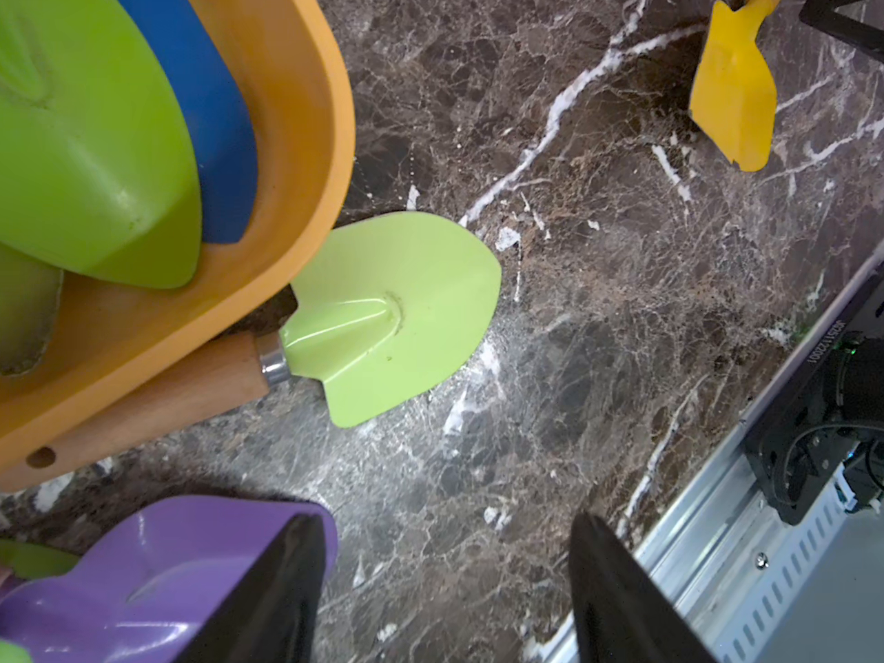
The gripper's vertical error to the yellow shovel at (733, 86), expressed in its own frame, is 6.0 cm up.
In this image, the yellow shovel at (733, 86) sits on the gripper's right.
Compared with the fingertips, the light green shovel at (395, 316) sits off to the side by 2.0 cm to the left.
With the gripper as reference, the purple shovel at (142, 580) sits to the left.
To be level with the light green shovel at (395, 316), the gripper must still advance 9.7 cm.
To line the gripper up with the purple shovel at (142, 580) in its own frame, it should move 9.5 cm to the left and 5.7 cm down.
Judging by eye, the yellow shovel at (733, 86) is 26.1 cm from the camera.
